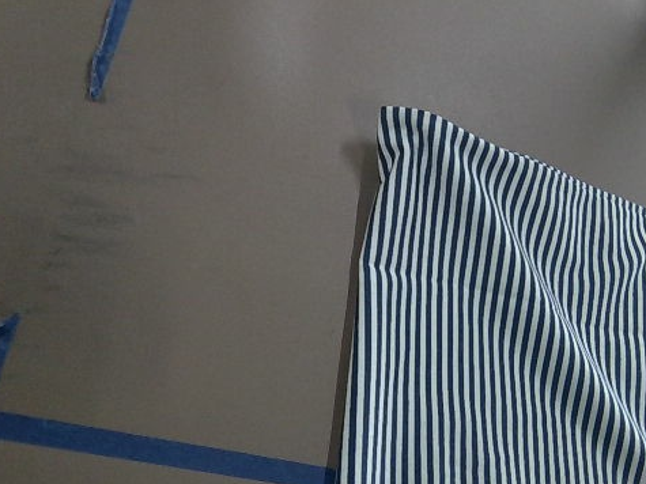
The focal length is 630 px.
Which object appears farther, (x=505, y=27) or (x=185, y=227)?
(x=505, y=27)

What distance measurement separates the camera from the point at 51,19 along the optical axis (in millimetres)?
302

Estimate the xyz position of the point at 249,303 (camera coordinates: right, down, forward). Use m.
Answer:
(-0.033, 0.028, 0.289)

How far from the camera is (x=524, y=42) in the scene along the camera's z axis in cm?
41.0

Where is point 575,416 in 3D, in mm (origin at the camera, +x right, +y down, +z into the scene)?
(132, 91, 322)

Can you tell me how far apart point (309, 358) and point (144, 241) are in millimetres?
90

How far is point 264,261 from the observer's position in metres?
0.299

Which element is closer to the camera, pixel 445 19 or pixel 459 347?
pixel 459 347

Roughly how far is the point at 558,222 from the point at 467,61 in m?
0.113

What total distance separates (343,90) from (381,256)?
9.6 centimetres

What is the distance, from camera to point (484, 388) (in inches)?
12.33

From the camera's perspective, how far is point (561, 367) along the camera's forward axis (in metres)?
0.323

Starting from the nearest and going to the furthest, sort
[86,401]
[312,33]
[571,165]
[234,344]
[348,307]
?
[86,401]
[234,344]
[348,307]
[312,33]
[571,165]

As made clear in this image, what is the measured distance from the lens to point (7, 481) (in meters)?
0.235

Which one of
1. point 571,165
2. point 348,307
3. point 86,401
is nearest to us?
point 86,401

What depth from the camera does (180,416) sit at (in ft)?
0.862

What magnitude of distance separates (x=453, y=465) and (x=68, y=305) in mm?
185

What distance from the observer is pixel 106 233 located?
278 millimetres

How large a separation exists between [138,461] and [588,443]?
0.731 feet

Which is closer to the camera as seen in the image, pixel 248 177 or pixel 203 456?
pixel 203 456

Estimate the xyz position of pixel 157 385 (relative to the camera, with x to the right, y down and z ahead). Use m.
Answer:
(-0.068, 0.059, 0.264)

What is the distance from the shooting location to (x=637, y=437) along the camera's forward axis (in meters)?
0.321

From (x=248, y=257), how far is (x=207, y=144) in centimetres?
5.9
